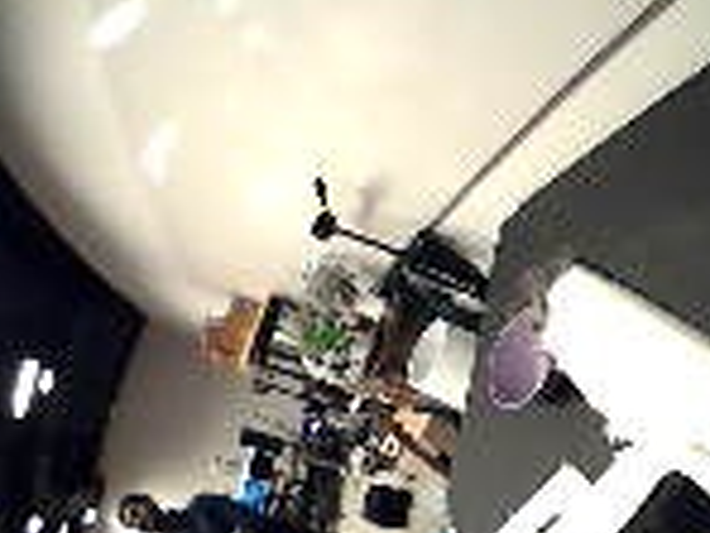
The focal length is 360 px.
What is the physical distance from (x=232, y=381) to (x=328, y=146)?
15.043ft

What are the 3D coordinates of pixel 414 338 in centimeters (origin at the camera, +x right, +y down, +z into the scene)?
(24.8, 30.7, 157.5)

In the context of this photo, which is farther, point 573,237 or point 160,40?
point 160,40

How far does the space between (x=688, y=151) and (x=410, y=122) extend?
0.64m

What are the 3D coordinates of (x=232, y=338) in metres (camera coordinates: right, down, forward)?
(-0.799, 0.446, 2.418)

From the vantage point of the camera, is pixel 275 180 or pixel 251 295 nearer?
pixel 275 180

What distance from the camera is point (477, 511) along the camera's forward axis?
599 millimetres

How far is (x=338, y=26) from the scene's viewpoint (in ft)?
2.49

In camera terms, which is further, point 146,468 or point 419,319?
point 146,468

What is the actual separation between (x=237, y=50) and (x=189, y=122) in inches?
16.24

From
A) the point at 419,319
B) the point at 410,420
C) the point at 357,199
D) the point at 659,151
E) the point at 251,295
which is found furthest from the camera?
the point at 251,295

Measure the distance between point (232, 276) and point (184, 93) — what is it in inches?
55.55

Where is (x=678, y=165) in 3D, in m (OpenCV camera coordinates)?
(0.511, -0.180, 0.455)

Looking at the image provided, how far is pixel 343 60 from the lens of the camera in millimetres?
835

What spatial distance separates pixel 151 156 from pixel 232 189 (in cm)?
40.3

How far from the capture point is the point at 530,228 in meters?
0.88

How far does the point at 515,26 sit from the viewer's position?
0.60 metres

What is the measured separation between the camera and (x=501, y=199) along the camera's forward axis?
1004mm

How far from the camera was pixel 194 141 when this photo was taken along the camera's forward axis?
1315 millimetres

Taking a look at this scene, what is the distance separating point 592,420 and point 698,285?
0.808 ft

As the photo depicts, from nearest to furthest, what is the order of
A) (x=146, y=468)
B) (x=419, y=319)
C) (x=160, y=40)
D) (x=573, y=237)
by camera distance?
(x=573, y=237) → (x=160, y=40) → (x=419, y=319) → (x=146, y=468)

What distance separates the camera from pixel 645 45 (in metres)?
0.50

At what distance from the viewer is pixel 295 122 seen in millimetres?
1067
